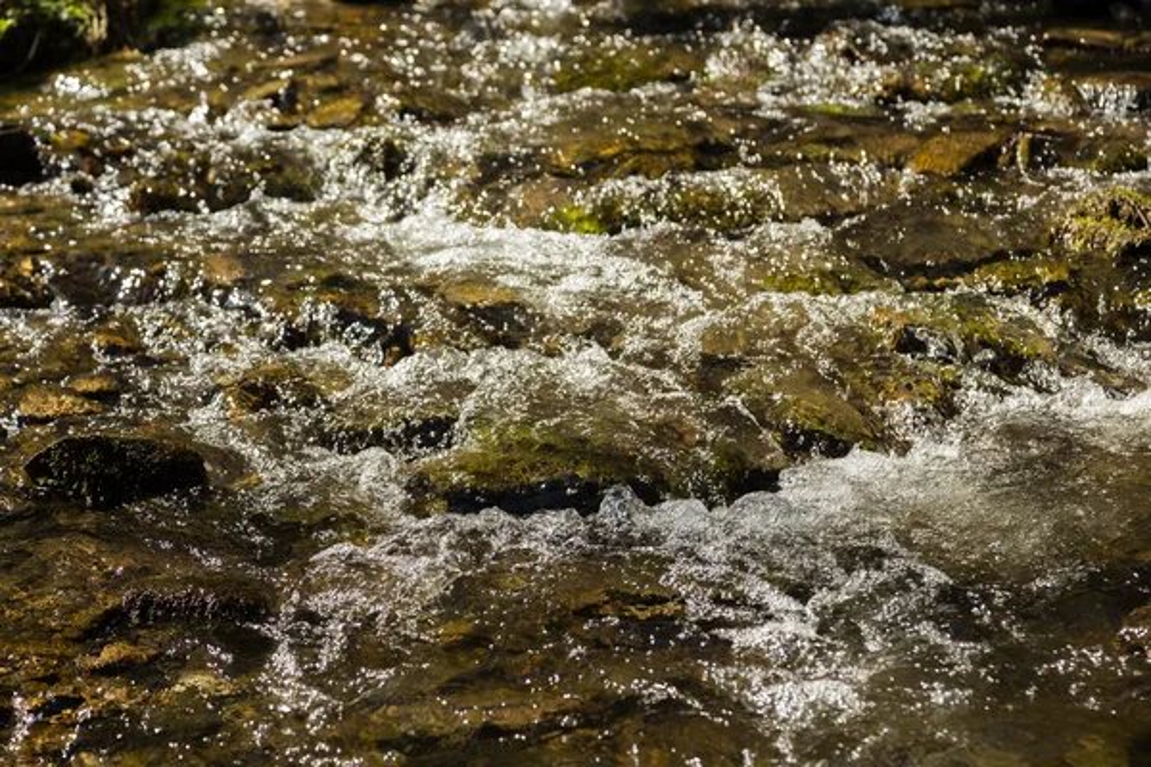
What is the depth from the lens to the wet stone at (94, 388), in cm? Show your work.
Edges: (68, 382), (121, 392)
Real size parallel to the image plane ≈ 37.7 cm
Size in the image = √((121 - 68)² + (392 - 382)²) = 54 px
Focal length ≈ 950 px
Depth = focal length × real size / size in the image = 950 × 37.7 / 54 = 663.2 cm
